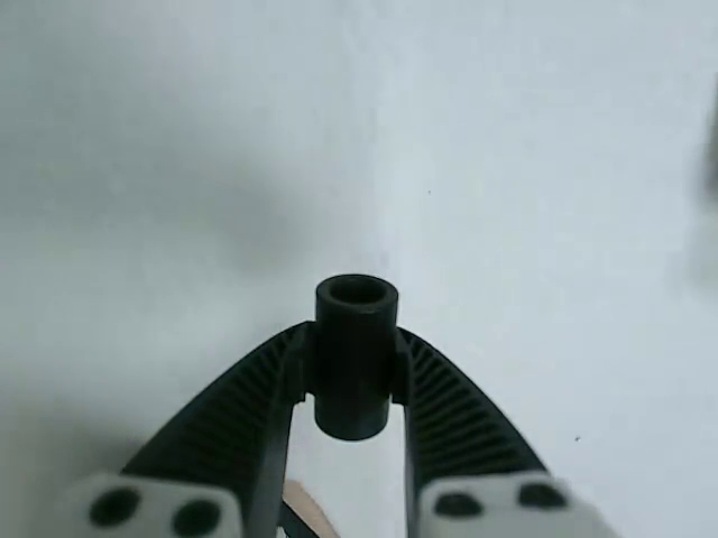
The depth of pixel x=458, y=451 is 8.8 cm.
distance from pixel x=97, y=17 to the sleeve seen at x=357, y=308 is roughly 11.5 cm
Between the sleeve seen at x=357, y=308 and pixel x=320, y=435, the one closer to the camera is the sleeve seen at x=357, y=308.
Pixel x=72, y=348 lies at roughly 17.5 cm from the camera.
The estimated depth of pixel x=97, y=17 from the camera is 14.6 cm.
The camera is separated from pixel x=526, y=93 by 15.5 cm.
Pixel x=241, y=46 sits 14.9 cm from the camera.
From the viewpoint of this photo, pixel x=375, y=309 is 12.0 cm away.
